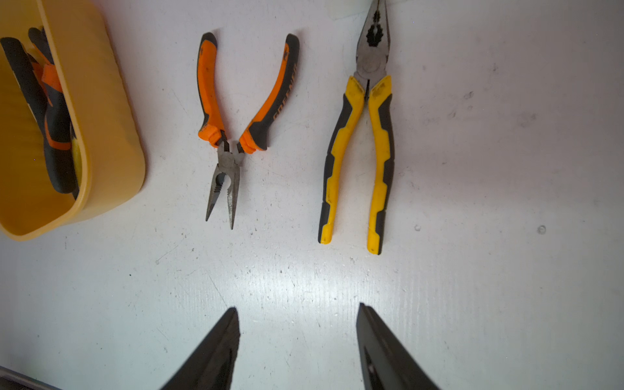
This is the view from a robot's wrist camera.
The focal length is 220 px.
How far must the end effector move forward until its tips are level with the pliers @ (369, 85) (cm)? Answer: ~12.3 cm
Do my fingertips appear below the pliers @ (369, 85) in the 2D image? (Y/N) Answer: Y
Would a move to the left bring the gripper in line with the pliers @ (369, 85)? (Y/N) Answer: N
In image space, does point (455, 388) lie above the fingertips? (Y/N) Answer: N
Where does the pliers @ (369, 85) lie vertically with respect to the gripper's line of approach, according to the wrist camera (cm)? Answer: 8.3 cm up
